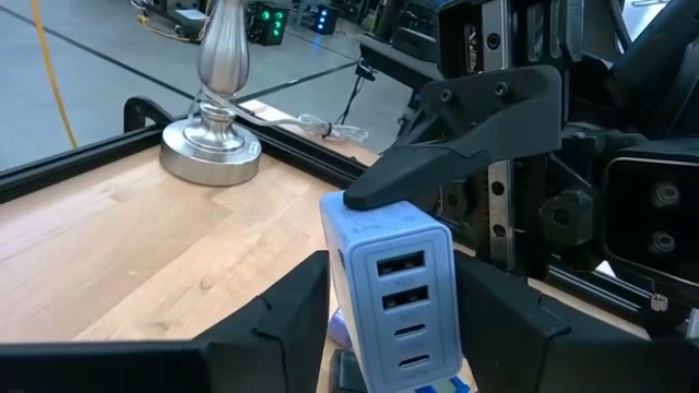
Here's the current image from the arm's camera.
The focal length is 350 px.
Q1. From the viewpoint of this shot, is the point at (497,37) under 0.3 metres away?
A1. Yes

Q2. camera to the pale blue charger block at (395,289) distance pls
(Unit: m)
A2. It's roughly 0.086 metres from the lens.

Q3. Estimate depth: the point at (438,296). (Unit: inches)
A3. I'd say 3.5 inches.

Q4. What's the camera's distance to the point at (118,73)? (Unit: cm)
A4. It's 248.1 centimetres away.

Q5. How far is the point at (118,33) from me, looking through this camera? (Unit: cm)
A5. Close to 312.2 centimetres.

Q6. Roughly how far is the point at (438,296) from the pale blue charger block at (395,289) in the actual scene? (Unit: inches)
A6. Close to 0.5 inches.

